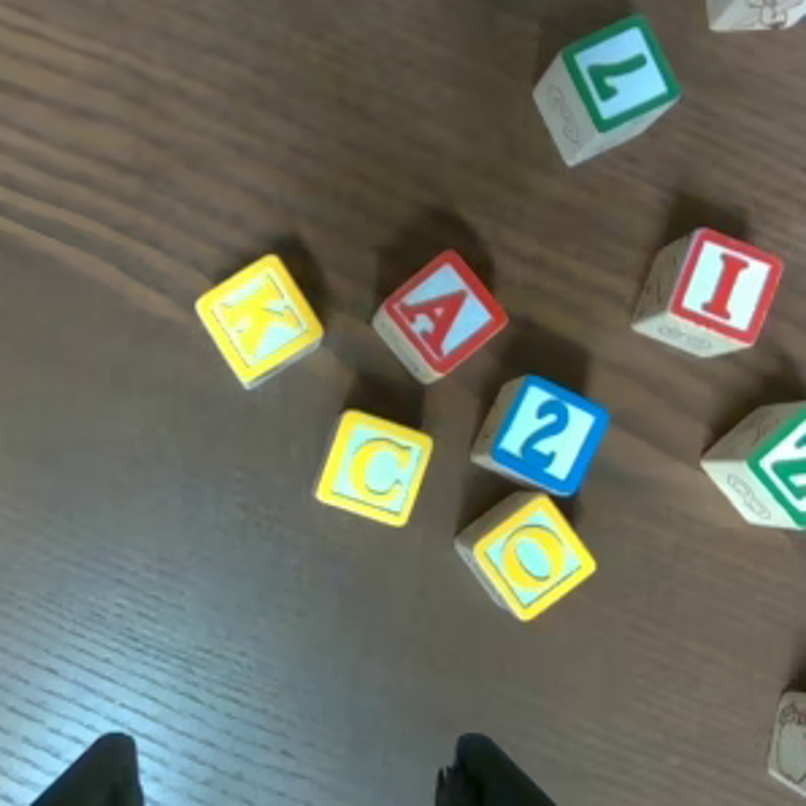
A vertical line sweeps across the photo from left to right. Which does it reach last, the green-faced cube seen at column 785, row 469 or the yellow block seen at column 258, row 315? the green-faced cube
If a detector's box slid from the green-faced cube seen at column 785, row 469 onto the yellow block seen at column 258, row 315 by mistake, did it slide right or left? left
